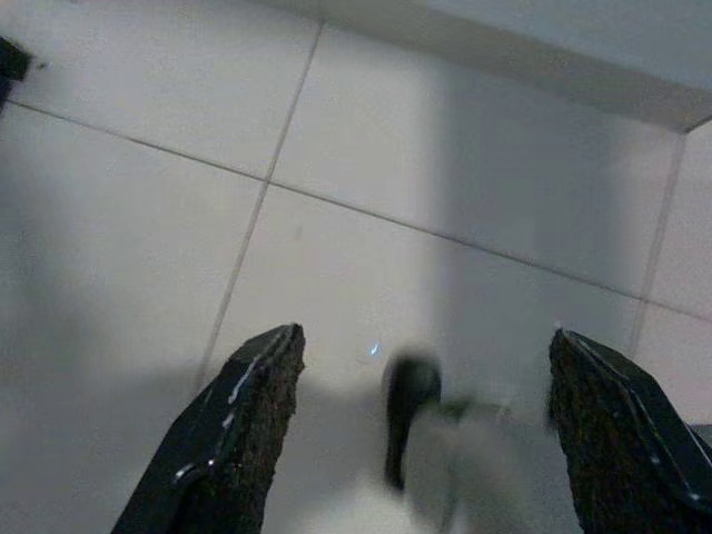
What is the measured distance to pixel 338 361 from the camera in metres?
0.619

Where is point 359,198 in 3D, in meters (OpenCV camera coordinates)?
(-0.001, -0.097, 0.655)

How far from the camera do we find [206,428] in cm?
7.5

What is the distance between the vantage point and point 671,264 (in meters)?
0.656

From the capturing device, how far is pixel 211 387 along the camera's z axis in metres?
0.087

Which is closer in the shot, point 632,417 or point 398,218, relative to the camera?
point 632,417

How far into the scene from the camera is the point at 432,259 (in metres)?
0.645

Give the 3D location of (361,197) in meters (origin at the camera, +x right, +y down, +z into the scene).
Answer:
(0.001, -0.099, 0.656)

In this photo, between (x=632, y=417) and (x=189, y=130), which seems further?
(x=189, y=130)

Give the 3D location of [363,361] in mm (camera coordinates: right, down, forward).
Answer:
(4, 131, 620)

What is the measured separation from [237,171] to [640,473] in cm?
64.7

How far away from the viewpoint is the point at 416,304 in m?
0.634

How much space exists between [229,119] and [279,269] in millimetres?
239

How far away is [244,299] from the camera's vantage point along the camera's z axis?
0.629m

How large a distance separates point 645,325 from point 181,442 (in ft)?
2.358

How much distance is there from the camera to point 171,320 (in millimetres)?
622

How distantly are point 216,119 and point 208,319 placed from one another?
295 mm

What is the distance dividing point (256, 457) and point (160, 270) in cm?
60.9

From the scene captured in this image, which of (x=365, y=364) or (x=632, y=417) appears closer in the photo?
(x=632, y=417)

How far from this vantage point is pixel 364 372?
2.024 feet

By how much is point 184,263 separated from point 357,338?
0.267 m
